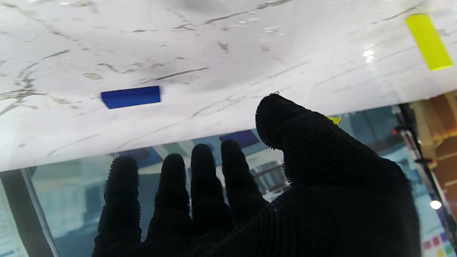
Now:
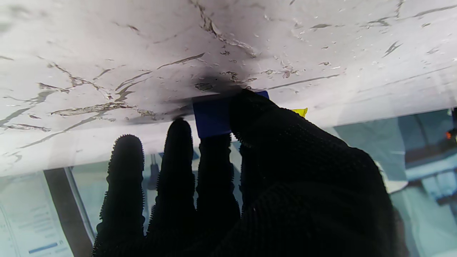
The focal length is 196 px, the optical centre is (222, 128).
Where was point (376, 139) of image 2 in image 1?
hidden
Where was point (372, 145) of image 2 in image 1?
hidden
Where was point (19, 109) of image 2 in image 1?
out of view
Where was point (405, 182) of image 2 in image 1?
hidden
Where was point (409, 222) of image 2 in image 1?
hidden
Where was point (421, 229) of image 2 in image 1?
hidden
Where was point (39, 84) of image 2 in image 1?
out of view
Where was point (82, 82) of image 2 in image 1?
out of view
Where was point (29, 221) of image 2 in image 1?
out of view
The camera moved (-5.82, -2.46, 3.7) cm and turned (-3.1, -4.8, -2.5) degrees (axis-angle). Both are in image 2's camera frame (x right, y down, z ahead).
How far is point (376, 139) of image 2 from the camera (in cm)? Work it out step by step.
In image 1: hidden, so can't triangulate
Estimated depth ≈ 66.6 cm
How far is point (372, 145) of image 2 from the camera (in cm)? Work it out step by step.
In image 1: hidden, so can't triangulate
Estimated depth ≈ 65.5 cm
